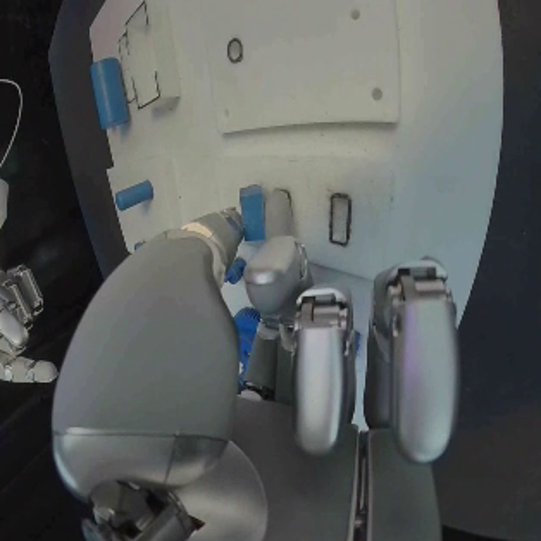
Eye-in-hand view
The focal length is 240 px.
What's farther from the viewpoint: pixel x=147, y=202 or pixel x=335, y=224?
Pixel x=147, y=202
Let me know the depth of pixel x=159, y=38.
13.1cm
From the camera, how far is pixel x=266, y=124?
12.7cm
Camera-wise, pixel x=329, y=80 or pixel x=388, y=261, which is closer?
Pixel x=329, y=80
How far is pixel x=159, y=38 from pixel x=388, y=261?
20.2cm
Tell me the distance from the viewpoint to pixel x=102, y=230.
38.4cm
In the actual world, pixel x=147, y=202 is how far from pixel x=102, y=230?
25.8cm
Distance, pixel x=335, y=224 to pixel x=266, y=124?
6.1cm
